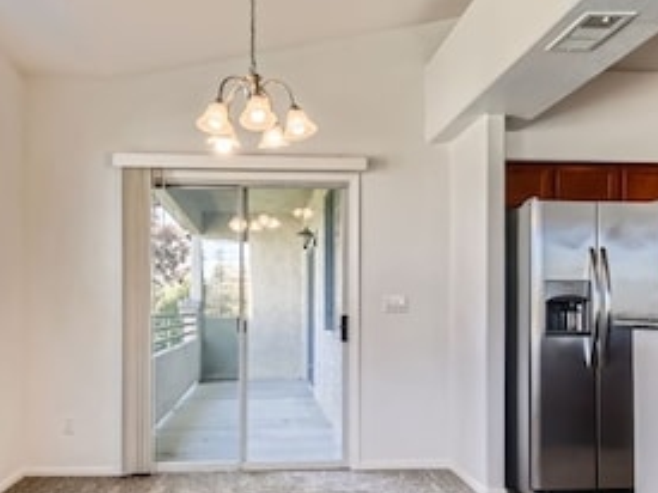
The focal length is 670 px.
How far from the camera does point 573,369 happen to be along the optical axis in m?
4.08

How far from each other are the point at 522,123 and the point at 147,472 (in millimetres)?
3472

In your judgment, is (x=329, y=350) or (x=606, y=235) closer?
(x=606, y=235)

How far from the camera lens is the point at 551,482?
398cm

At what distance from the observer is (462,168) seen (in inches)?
184

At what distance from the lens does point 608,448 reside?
4.06 meters

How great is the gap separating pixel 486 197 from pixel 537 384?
1.18 m

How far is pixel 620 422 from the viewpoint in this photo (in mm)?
4092

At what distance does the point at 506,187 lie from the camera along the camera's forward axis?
4.55m

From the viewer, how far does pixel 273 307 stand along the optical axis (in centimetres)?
485

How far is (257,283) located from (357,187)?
3.23 feet

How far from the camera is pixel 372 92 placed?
4894 mm

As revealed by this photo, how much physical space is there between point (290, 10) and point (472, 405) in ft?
8.97

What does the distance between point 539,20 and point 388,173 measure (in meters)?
1.94

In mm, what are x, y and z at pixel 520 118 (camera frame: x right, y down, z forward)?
(1205, -790, 4416)

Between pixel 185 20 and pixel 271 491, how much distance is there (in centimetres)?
291

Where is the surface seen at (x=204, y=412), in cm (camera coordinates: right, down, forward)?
(-93, 125, 485)

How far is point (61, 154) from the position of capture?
4.63 metres

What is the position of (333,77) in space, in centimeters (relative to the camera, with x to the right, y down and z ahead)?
(2, -116, 486)
